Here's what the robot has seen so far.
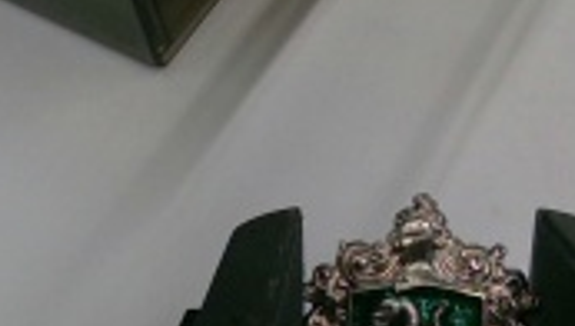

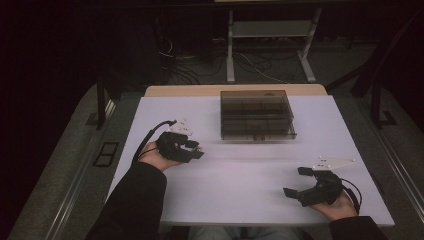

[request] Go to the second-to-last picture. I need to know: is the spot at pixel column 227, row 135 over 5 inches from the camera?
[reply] Yes.
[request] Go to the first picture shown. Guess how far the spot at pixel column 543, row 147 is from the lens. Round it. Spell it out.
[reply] Nine inches.
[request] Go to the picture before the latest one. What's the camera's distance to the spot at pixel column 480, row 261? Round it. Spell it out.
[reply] Three inches.
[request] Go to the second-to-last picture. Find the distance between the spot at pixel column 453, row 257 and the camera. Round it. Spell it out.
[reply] Three inches.
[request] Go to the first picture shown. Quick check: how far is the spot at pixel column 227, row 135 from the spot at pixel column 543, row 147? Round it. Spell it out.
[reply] Four inches.
